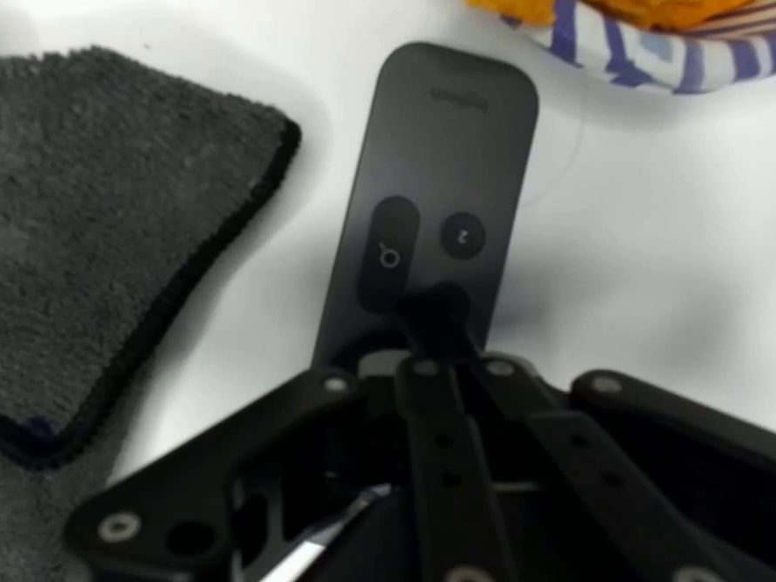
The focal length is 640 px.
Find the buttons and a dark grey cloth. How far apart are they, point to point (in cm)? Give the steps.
Buttons: at (463, 237), depth: about 18.2 cm
Dark grey cloth: at (3, 188), depth: about 13.6 cm
Difference across the image: about 10.9 cm
Depth difference = 18.2 - 13.6 = 4.6 cm
Total distance = sqrt(difference across the image^2 + depth difference^2) = sqrt(10.9^2 + 4.6^2) = 11.8 cm
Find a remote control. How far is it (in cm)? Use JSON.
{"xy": [444, 148], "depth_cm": 18.1}
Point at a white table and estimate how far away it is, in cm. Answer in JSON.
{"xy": [703, 231], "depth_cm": 18.9}
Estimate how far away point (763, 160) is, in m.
0.189
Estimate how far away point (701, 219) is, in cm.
18.9
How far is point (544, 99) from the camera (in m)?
0.185
